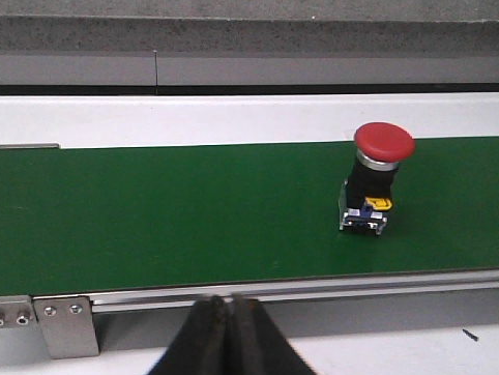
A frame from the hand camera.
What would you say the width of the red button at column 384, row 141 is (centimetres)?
My estimate is 3.8 centimetres.
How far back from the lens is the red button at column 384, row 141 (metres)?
It's about 0.339 metres away.
